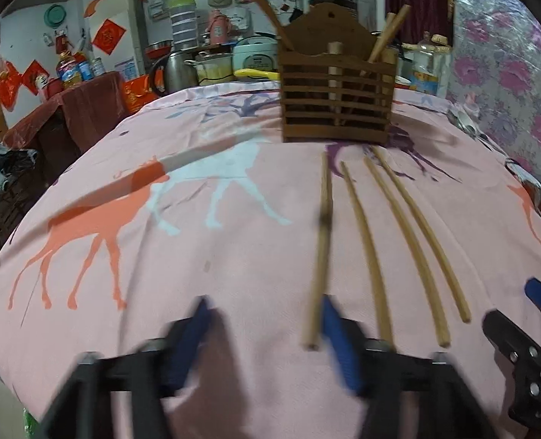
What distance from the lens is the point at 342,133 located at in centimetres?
27.6

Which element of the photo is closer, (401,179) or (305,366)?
(305,366)

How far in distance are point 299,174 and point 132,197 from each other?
17.4 cm

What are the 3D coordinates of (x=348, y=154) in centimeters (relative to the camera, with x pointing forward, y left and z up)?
(24.9, -8.8, 7.5)

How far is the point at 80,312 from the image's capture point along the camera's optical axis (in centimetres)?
11.5

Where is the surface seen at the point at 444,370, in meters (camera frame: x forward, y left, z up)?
(0.051, -0.061, -0.050)

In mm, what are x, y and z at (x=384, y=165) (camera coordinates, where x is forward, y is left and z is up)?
(236, -127, 62)

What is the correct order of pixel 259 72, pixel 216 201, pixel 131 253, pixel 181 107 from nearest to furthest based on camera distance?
pixel 131 253 → pixel 216 201 → pixel 181 107 → pixel 259 72

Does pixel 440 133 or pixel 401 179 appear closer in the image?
pixel 401 179

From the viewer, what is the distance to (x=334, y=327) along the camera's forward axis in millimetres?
92

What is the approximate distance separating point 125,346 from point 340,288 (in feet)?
0.439

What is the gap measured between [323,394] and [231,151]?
0.837 ft

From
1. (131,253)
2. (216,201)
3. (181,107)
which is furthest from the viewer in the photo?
(181,107)

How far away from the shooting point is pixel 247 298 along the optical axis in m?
0.128

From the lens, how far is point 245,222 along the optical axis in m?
0.176

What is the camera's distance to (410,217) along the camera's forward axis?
0.569 feet

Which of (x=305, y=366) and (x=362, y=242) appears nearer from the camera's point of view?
(x=305, y=366)

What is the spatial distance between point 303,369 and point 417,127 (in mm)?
420

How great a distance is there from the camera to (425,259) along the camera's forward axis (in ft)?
0.460

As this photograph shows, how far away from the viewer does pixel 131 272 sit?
0.468 ft

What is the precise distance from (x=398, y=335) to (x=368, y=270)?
4.7 centimetres

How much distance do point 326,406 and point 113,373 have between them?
9.2 cm

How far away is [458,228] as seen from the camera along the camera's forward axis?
16.2 centimetres
